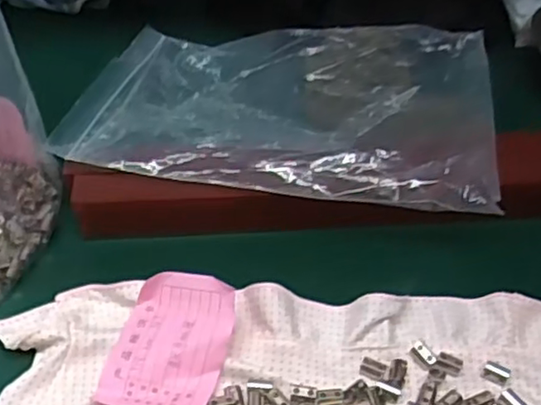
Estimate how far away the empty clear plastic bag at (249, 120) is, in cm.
48.5
